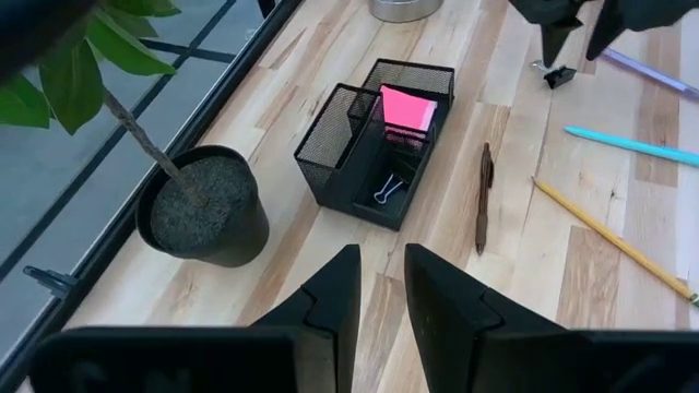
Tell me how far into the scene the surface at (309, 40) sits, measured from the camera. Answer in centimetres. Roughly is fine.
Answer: Estimated at 59 centimetres.
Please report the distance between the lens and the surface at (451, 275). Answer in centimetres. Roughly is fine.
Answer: It's about 8 centimetres away.
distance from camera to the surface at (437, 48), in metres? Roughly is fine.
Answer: That's 0.53 metres.
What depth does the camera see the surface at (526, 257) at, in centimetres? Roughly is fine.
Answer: About 35 centimetres from the camera.
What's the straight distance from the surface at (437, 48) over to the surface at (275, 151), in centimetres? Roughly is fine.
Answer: 29 centimetres
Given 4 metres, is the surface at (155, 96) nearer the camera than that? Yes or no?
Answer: Yes.
